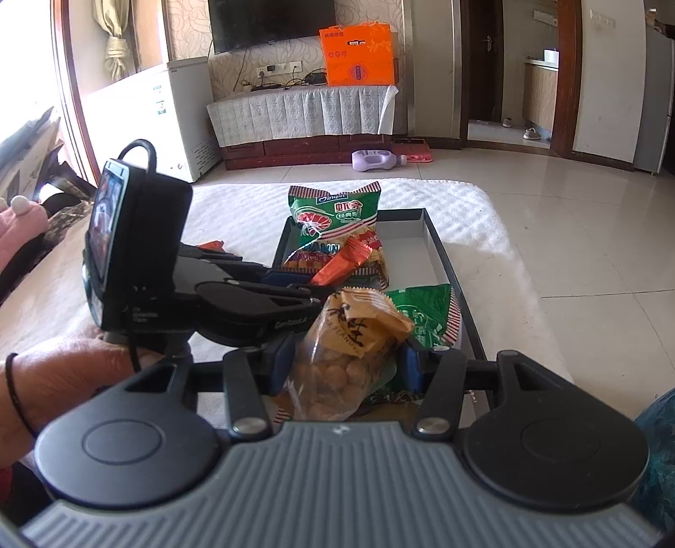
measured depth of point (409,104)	202 cm
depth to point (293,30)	174 cm
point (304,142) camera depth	192 cm
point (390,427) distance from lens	6 cm
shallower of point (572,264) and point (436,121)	Point (572,264)
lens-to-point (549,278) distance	97 cm
